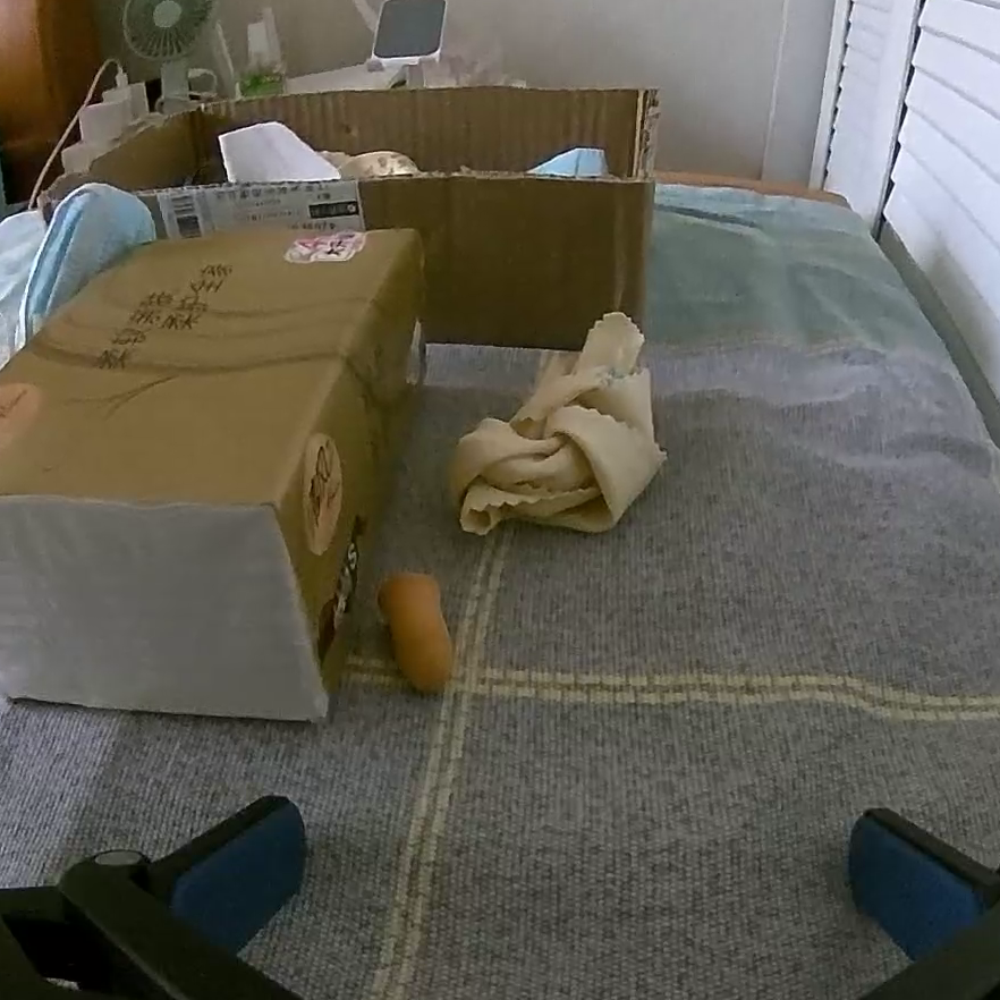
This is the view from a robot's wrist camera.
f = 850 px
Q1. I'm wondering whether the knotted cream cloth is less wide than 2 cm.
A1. No.

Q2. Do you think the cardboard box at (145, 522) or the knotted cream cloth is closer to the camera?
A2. Comparing the cardboard box at (145, 522) with the knotted cream cloth, the nearer to the camera is the cardboard box.

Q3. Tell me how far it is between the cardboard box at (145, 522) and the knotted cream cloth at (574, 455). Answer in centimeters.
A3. The distance separating the cardboard box at (145, 522) and the knotted cream cloth at (574, 455) is roughly 10.3 cm.

